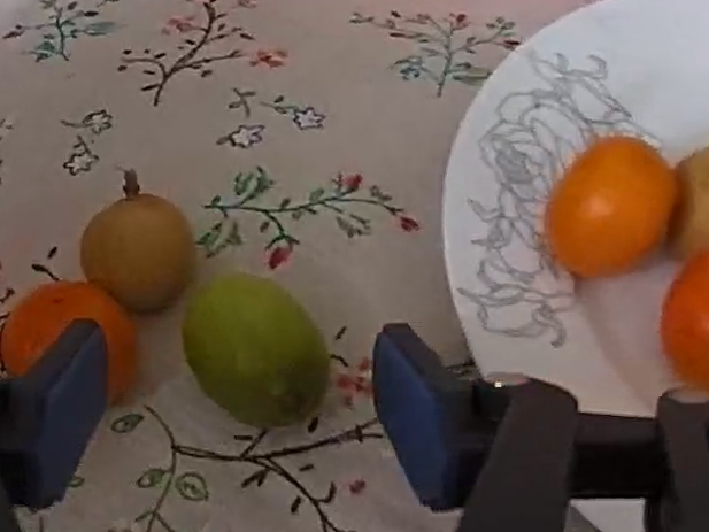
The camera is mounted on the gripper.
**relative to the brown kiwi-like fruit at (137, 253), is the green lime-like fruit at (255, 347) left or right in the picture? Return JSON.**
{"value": "right"}

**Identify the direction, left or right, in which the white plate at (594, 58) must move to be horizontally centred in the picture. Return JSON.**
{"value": "left"}

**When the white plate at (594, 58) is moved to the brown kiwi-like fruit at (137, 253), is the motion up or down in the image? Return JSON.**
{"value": "down"}

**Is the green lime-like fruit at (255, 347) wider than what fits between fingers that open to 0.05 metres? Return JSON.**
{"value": false}

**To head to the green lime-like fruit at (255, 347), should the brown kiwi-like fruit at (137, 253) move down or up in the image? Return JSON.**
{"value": "down"}

